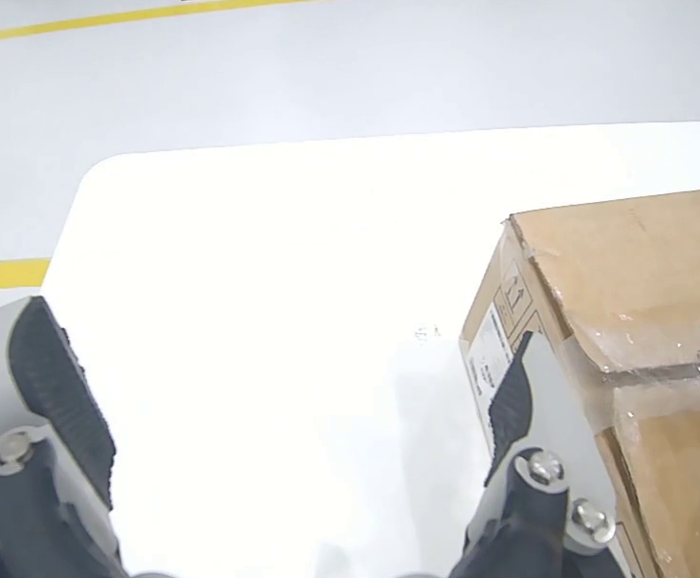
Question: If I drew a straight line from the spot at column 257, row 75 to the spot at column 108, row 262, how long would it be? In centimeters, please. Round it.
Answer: 150

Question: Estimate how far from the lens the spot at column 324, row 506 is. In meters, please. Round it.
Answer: 0.35

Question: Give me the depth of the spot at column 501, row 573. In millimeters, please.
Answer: 68

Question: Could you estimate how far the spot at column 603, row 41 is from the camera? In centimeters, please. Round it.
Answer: 189

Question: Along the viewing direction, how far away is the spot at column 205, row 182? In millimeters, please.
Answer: 548

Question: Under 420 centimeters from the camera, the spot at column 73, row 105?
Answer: Yes.

